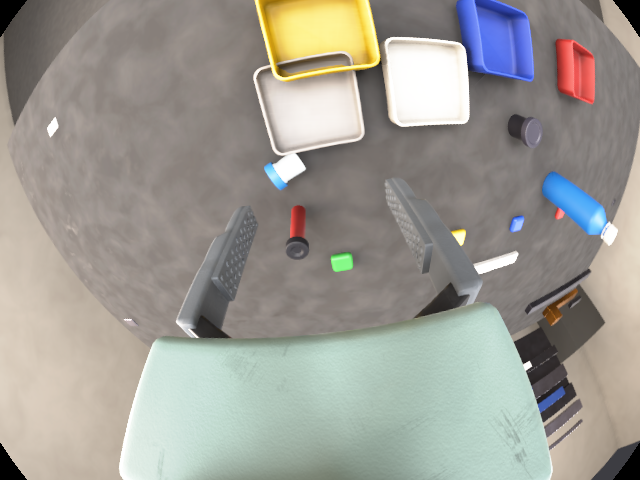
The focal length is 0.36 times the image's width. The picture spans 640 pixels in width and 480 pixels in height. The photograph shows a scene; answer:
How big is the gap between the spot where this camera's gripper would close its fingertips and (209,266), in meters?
0.072

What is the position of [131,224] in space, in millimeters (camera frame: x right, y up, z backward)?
(-285, 23, -262)

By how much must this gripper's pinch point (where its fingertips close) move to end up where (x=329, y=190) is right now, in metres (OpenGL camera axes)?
(0.012, 0.034, -0.124)

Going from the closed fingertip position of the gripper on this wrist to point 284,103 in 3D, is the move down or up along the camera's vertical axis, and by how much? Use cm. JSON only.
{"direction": "up", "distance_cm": 10.9}

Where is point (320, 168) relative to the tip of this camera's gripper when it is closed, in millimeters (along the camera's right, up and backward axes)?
(2, 56, -107)

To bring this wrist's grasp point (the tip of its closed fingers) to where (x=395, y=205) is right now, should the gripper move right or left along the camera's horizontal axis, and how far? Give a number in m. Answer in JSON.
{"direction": "right", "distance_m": 0.039}

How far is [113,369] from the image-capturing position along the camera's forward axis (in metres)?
1.350

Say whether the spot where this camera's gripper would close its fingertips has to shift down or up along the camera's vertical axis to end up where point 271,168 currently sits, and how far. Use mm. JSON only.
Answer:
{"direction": "up", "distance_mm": 47}

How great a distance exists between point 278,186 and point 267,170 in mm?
19

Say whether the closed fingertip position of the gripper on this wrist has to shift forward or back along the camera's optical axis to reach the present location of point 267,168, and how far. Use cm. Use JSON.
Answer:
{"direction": "forward", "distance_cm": 7.9}

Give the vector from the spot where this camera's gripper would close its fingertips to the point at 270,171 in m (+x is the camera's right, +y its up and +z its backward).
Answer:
(-0.047, 0.044, -0.077)

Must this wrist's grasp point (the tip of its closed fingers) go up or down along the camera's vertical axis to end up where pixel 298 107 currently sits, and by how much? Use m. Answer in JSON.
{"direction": "up", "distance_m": 0.106}

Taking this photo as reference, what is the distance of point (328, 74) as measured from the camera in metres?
0.175

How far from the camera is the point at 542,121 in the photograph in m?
0.189

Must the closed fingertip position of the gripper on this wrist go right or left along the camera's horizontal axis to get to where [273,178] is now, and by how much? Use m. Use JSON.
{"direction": "left", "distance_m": 0.044}

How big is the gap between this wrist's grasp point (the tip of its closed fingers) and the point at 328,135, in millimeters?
116

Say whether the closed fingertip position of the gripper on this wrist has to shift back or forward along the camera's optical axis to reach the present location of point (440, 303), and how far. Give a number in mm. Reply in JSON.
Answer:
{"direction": "back", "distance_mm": 74}

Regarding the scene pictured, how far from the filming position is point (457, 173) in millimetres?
247
